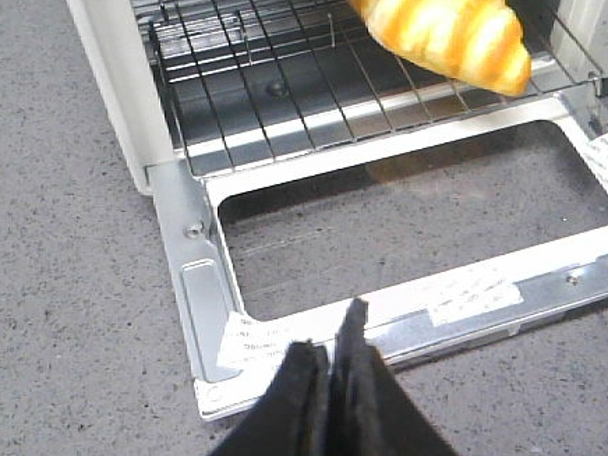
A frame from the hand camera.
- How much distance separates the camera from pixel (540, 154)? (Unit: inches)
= 18.2
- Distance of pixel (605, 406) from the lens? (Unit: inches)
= 13.7
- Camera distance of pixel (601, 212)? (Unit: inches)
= 16.5
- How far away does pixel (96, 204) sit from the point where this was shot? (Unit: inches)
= 17.9
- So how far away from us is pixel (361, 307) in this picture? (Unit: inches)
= 5.6
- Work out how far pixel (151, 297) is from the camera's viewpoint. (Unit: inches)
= 16.0
